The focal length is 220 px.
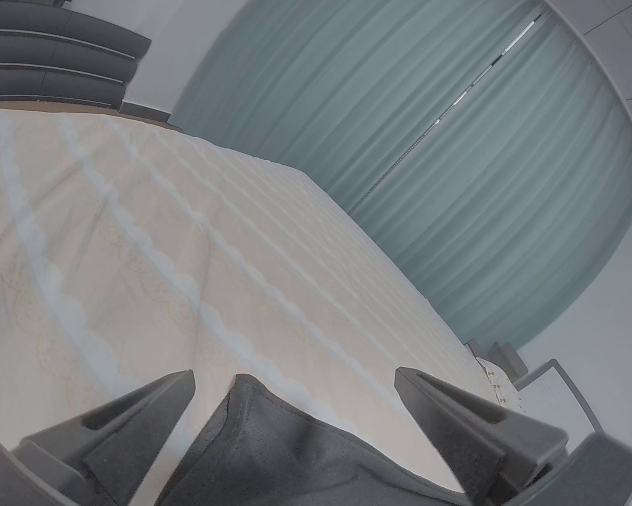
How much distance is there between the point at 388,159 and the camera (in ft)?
4.009

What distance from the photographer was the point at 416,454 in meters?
0.176

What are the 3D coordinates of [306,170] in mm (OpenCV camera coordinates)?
(-58, -522, 1349)

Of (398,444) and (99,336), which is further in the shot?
(398,444)

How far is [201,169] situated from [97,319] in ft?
0.931

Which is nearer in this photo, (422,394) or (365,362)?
(422,394)

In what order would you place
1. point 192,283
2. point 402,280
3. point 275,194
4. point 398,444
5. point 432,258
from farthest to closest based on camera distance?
point 432,258 > point 402,280 > point 275,194 > point 398,444 > point 192,283

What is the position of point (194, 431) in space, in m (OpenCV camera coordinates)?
(-0.060, 0.090, 0.080)

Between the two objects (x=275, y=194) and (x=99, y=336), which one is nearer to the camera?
(x=99, y=336)

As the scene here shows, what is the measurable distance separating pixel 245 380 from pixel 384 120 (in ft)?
4.707

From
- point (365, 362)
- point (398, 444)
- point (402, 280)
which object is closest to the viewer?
point (398, 444)

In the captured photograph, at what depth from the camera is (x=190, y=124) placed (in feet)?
5.041

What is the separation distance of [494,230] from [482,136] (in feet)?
1.839

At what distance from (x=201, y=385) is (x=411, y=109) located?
1.510 meters

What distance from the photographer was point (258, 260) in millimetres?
238

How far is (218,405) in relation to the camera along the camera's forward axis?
9.9cm

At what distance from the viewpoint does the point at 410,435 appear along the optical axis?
0.640 ft

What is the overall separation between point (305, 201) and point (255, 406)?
1.862 ft

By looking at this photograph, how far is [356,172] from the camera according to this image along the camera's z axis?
1.278 meters

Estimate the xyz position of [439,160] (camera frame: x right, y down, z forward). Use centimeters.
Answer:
(72.5, -54.3, 115.2)

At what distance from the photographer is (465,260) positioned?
125.1cm

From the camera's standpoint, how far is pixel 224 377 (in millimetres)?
115

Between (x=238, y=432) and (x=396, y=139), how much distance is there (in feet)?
4.686
